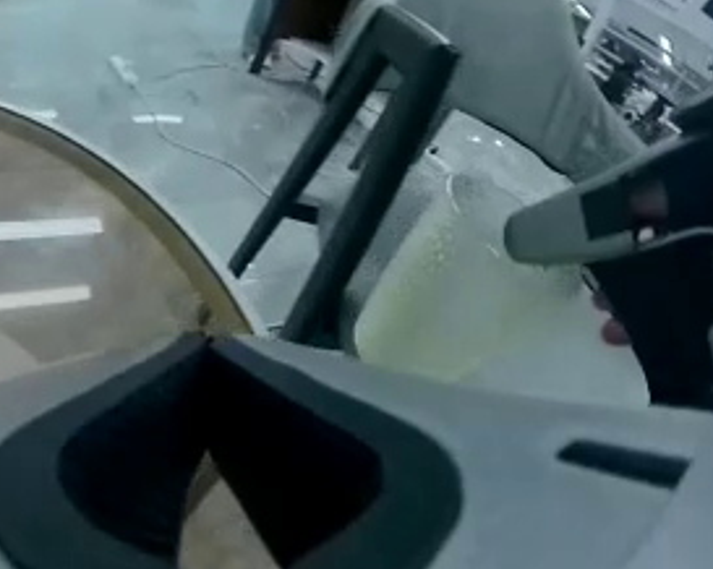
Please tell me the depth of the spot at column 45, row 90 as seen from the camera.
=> ~82.3 centimetres
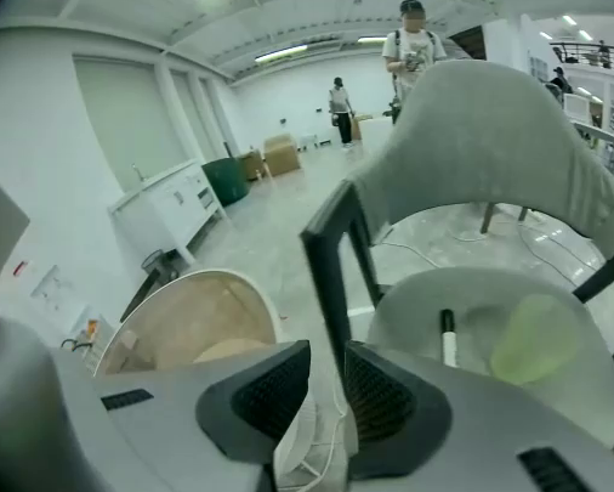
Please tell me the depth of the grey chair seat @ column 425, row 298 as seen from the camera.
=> ~24.6 centimetres
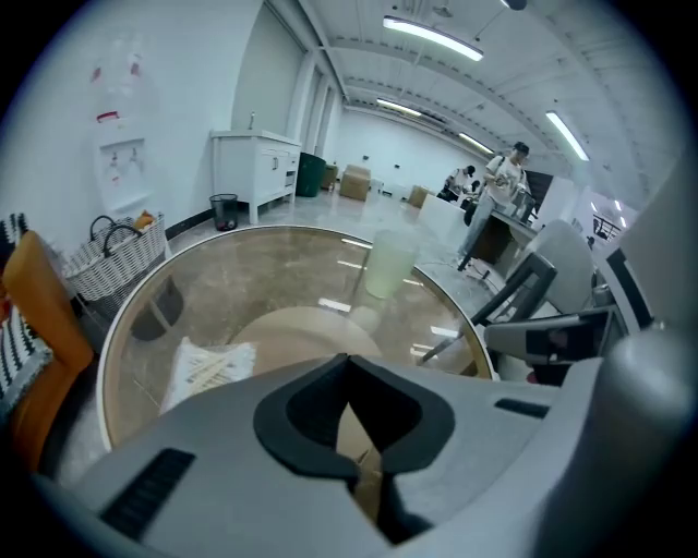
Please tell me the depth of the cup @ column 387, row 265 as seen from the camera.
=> ~23.8 centimetres
